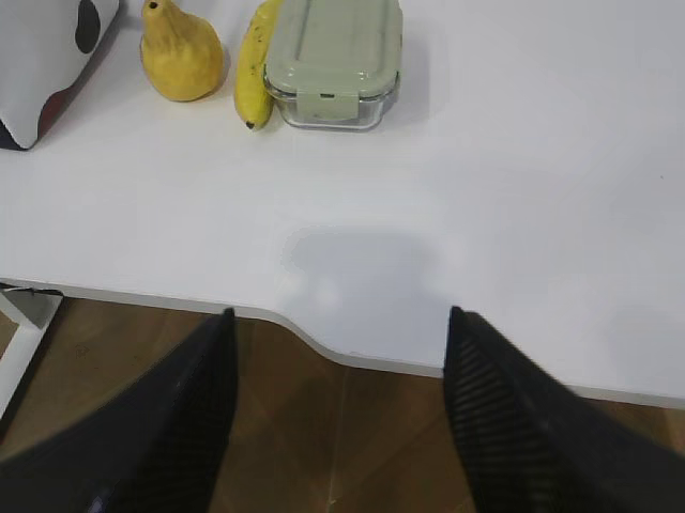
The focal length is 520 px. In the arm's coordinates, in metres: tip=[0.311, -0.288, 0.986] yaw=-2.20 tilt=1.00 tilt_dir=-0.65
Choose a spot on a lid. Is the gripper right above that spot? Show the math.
Lid: pixel (334, 48)
Spot straight below the gripper: (325, 484)
Gap right in the picture ≈ 0.007 m
Gap up in the picture ≈ 0.312 m
Picture right, in the arm's axes = (cos(yaw), sin(yaw)) = (cos(-2.20), sin(-2.20)) = (-0.589, -0.808)
Picture up, in the arm's axes = (-sin(yaw), cos(yaw)) = (0.808, -0.589)
Move = gap right × picture right + gap up × picture up = 0.007 × (-0.589, -0.808) + 0.312 × (0.808, -0.589) = (0.248, -0.189) m
New position = tip + move = (0.311, -0.288) + (0.248, -0.189) = (0.559, -0.477) m
Distance to move = √(0.248² + (-0.189)²) = 0.312 m
Lined up (within 0.02 m)? 0.312 ≥ 0.02, so no
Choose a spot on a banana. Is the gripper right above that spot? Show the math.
Banana: pixel (253, 100)
Spot straight below the gripper: (325, 484)
Gap right in the picture ≈ -0.060 m
Gap up in the picture ≈ 0.289 m
Picture right, in the arm's axes = (cos(yaw), sin(yaw)) = (cos(-2.20), sin(-2.20)) = (-0.589, -0.808)
Picture up, in the arm's axes = (-sin(yaw), cos(yaw)) = (0.808, -0.589)
Move = gap right × picture right + gap up × picture up = -0.060 × (-0.589, -0.808) + 0.289 × (0.808, -0.589) = (0.269, -0.122) m
New position = tip + move = (0.311, -0.288) + (0.269, -0.122) = (0.580, -0.410) m
Distance to move = √(0.269² + (-0.122)²) = 0.295 m
Lined up (within 0.02 m)? 0.295 ≥ 0.02, so no
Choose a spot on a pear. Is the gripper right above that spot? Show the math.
Pear: pixel (182, 50)
Spot straight below the gripper: (325, 484)
Gap right in the picture ≈ -0.120 m
Gap up in the picture ≈ 0.333 m
Picture right, in the arm's axes = (cos(yaw), sin(yaw)) = (cos(-2.20), sin(-2.20)) = (-0.589, -0.808)
Picture up, in the arm's axes = (-sin(yaw), cos(yaw)) = (0.808, -0.589)
Move = gap right × picture right + gap up × picture up = -0.120 × (-0.589, -0.808) + 0.333 × (0.808, -0.589) = (0.340, -0.099) m
New position = tip + move = (0.311, -0.288) + (0.340, -0.099) = (0.651, -0.387) m
Distance to move = √(0.340² + (-0.099)²) = 0.354 m
Lined up (within 0.02 m)? 0.354 ≥ 0.02, so no
